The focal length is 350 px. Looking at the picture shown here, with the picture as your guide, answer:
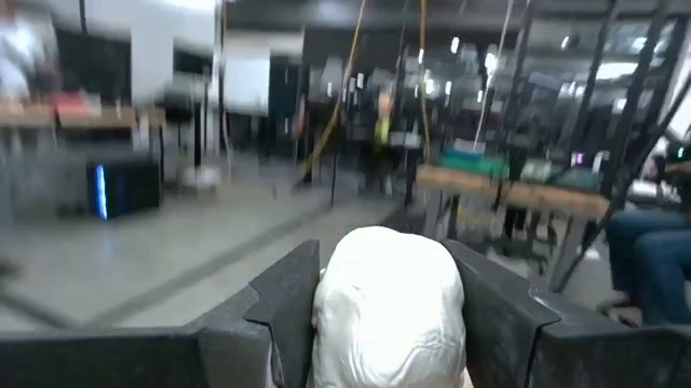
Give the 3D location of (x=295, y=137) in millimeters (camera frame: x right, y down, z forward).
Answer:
(-689, -776, 4502)

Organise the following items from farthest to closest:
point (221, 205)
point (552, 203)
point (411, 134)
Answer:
point (411, 134) → point (221, 205) → point (552, 203)

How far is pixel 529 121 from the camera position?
5.837 feet

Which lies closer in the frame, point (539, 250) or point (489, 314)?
point (489, 314)

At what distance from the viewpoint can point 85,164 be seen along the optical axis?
2.88m

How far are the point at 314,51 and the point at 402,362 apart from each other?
15.151ft

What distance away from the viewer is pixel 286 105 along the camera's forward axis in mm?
4492

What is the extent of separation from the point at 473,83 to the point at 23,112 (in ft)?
12.96

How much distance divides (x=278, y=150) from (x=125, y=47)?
6.484ft

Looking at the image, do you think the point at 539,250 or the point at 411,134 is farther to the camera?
the point at 411,134

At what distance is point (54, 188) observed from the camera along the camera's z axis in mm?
2893

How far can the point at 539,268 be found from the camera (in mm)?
2236

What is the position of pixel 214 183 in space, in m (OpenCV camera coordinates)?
(-1.544, -0.160, 4.008)

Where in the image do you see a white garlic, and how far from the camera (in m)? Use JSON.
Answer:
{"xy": [389, 307], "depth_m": 0.077}

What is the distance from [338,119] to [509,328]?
4.30 metres

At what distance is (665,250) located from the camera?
1.41 m

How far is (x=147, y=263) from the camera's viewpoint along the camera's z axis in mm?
2263

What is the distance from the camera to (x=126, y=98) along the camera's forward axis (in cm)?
316.3
